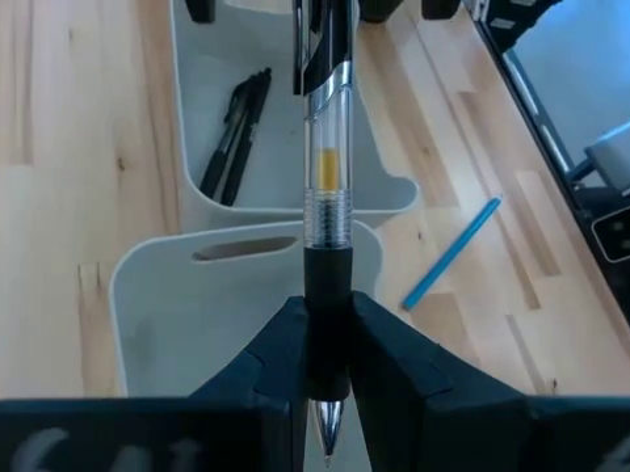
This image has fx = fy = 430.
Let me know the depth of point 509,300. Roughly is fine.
0.36 m
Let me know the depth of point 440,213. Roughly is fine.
0.38 m
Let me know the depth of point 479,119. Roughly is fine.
0.46 m
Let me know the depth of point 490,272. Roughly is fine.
0.37 m
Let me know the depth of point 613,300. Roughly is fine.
0.41 m
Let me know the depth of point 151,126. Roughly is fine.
0.30 m
